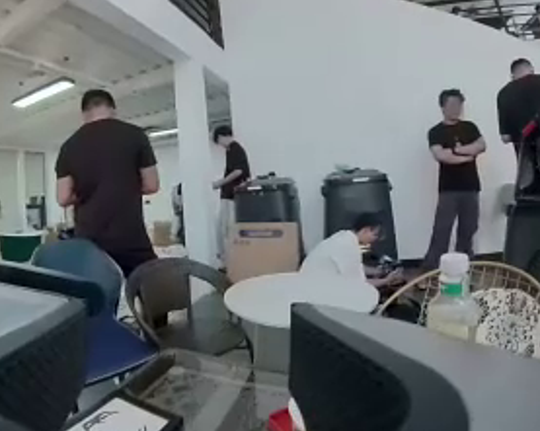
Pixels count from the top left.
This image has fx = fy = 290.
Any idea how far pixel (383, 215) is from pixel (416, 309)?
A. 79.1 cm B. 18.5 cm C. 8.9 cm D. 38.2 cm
A
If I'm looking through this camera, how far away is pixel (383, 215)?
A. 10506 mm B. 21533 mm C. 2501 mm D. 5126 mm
C
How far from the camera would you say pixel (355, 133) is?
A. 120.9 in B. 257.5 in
A
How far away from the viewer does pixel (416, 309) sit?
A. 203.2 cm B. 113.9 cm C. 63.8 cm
A
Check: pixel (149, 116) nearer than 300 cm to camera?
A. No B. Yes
A
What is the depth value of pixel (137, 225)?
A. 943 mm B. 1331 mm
B
